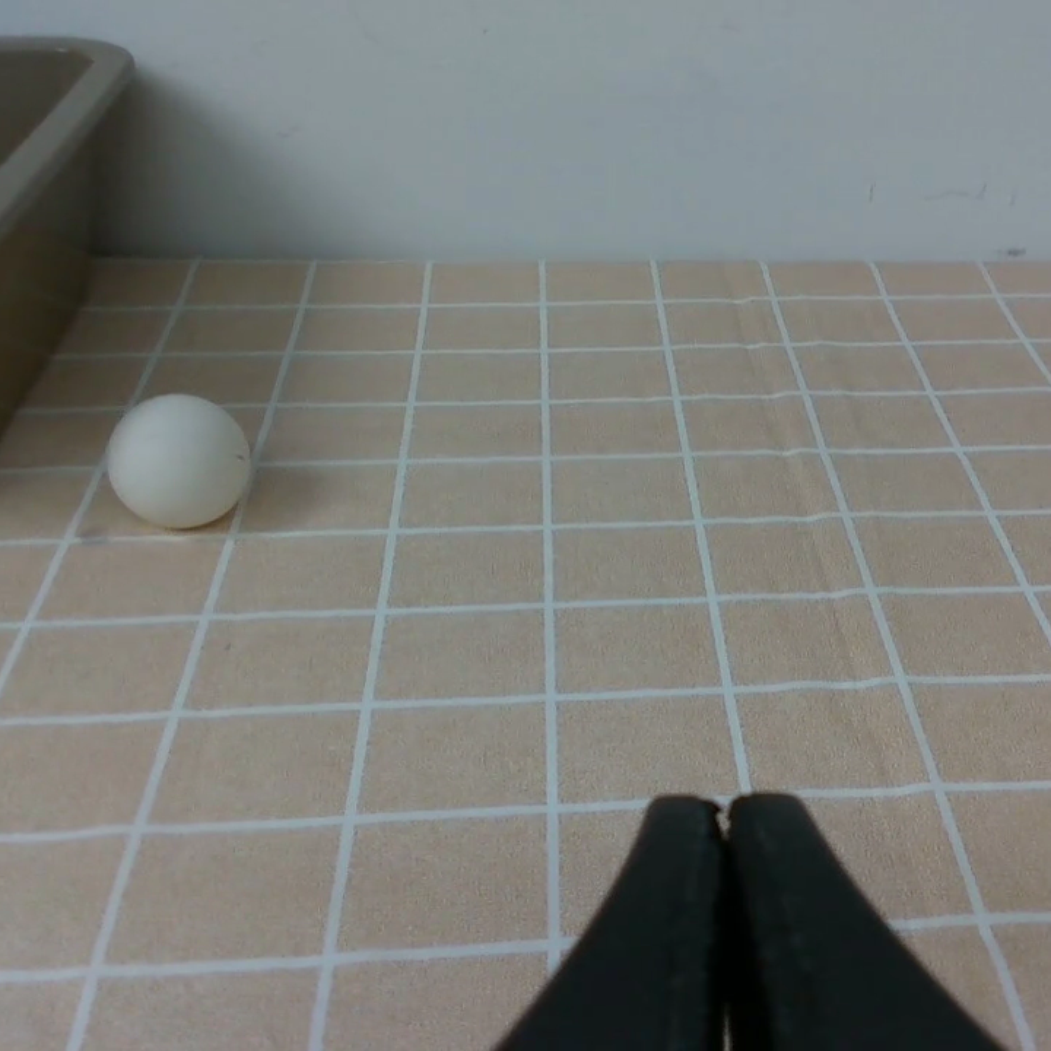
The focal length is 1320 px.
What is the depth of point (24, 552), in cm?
40.4
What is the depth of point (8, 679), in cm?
35.9
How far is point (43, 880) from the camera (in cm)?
30.5
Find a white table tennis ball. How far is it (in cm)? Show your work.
Location: (175, 447)
Edges: (129, 412), (227, 510)
Span in pixels = √((227 - 129)² + (510 - 412)²) = 139 px
Actual span ≈ 4.0 cm
Depth = focal length × actual span / span in pixels = 1320 × 4.0 / 139 = 38.0 cm
